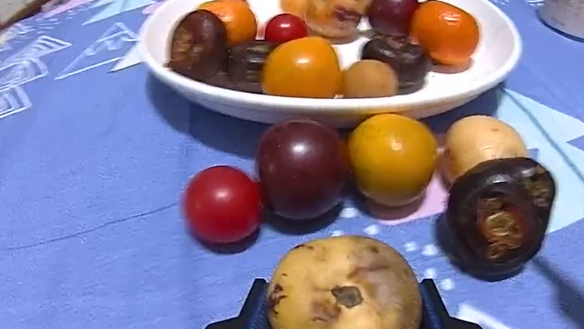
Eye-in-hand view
**Which way would a fan aimed from the blotchy yellow fruit seen at (x=344, y=306) at the pale round fruit seen at (x=483, y=145) push the air, right or left as seen by the camera?
A: left B: right**
B

**If the camera pans steadily, which direction, right or left, makes the pale round fruit seen at (x=483, y=145) drop out of view soonest?
A: left B: right**
A

**Zoomed in at the bottom of this image and scrolling up, which of the red tomato seen at (x=221, y=203) or the blotchy yellow fruit seen at (x=344, y=306) comes into view first?
A: the blotchy yellow fruit B: the red tomato**
A

**For the longest reach from an image edge to the dark brown fruit seen at (x=502, y=216), should the arm enter from the right or left edge?
A: right B: left**
B

